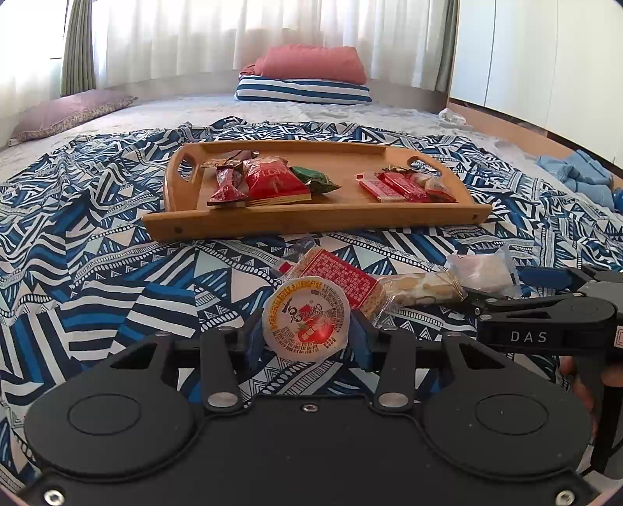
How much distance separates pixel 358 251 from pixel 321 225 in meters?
0.042

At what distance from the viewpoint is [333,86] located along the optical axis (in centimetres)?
122.1

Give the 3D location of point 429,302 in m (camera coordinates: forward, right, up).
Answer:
(0.188, 0.083, -0.040)

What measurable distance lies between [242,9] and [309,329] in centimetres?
176.3

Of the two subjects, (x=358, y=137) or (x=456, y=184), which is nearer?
(x=456, y=184)

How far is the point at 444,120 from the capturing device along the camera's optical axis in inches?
47.64

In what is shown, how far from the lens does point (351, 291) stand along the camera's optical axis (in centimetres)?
18.1

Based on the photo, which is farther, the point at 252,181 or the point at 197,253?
the point at 252,181

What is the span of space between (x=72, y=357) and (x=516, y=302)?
26.6 cm

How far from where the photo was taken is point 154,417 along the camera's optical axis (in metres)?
0.048

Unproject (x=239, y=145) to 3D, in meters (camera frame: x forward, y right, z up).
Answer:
(0.432, -0.111, 0.158)

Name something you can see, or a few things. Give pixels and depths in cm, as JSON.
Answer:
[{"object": "jelly cup", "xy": [305, 324], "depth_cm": 14.1}]

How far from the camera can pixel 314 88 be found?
1197 millimetres

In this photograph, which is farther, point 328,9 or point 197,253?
point 328,9

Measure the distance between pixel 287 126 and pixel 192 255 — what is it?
528 mm

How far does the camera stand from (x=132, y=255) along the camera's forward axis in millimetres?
206

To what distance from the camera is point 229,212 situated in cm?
23.2

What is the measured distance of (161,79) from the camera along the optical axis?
1328 millimetres
